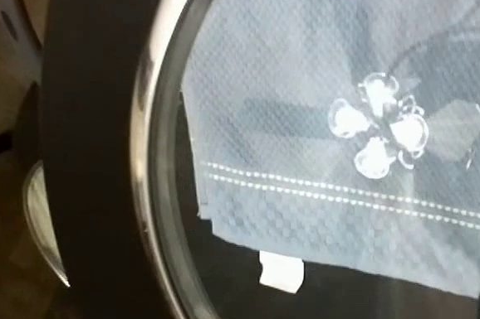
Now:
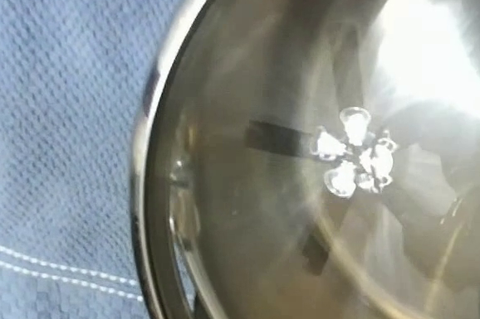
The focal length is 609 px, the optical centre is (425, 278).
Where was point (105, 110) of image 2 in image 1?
out of view
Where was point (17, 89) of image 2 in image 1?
out of view
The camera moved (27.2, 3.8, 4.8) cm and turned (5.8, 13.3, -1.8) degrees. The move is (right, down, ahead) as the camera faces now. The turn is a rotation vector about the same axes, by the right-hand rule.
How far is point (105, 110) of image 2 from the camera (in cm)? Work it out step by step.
In image 1: out of view, so can't triangulate
Depth by eye ≈ 30.8 cm
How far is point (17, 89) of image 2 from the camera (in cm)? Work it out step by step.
In image 1: out of view, so can't triangulate
Depth by eye ≈ 30.6 cm
